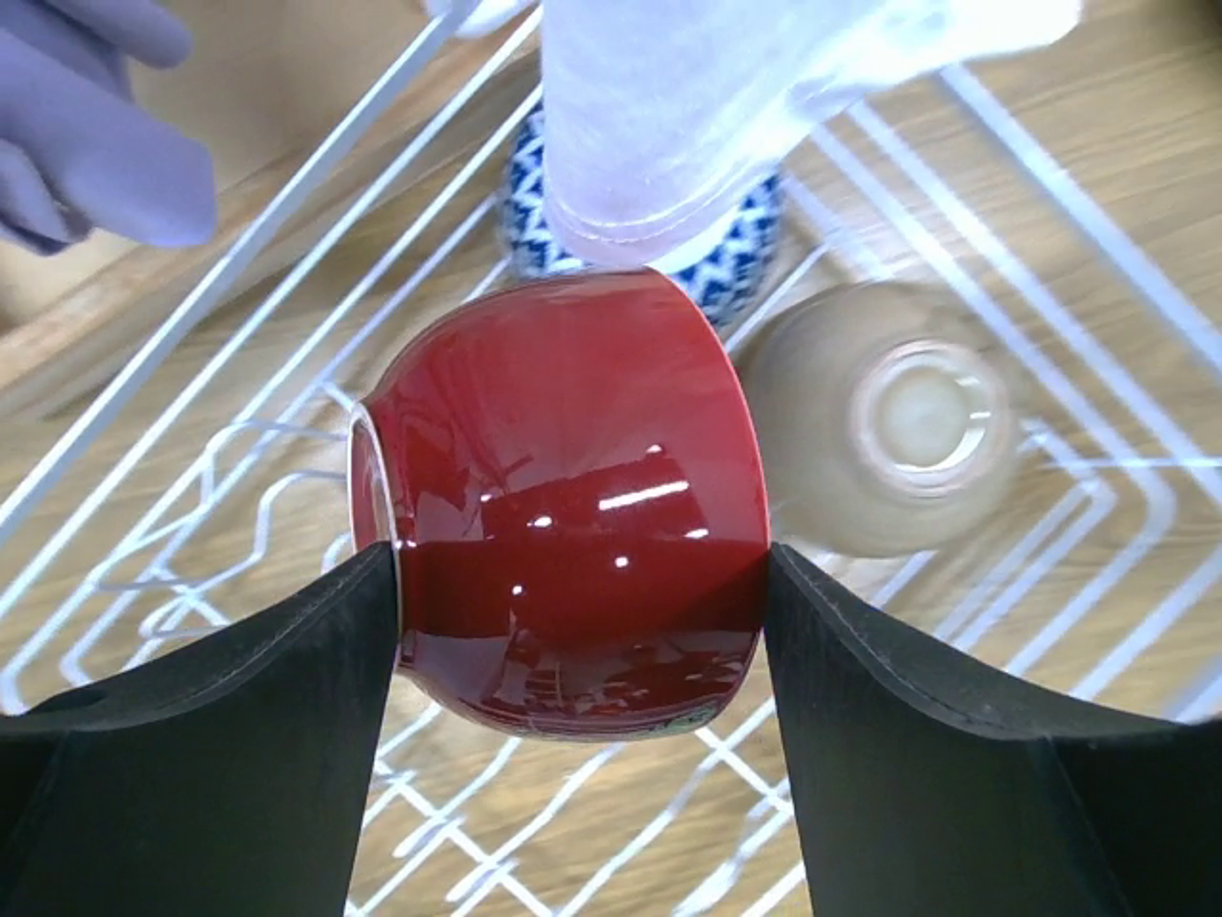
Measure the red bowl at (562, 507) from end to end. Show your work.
True span ≈ 9.4 cm
Endpoints: (534, 281), (583, 739)
Apparent span = √((583 − 534)² + (739 − 281)²) = 461 px
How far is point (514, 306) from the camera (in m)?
0.149
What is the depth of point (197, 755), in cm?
7.4
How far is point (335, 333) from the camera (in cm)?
32.8
